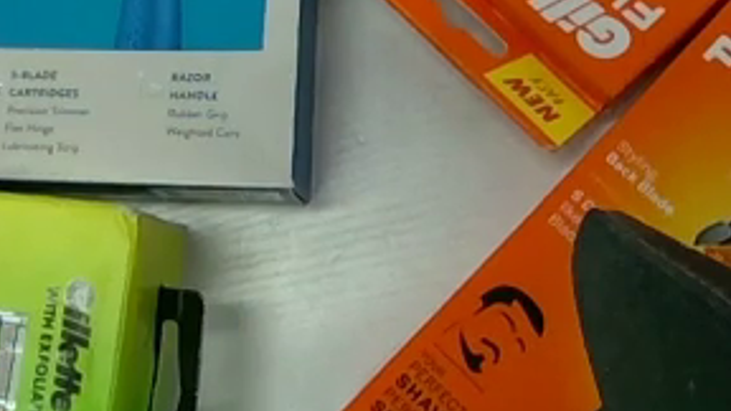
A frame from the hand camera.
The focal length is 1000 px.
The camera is 31.0 cm above the table.
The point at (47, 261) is 5.3 cm above the table.
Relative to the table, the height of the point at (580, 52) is 2.6 cm.
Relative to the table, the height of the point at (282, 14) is 3.3 cm.
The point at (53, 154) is 3.3 cm above the table.
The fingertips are 16.3 cm off the table.
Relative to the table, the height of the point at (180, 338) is 3.4 cm.
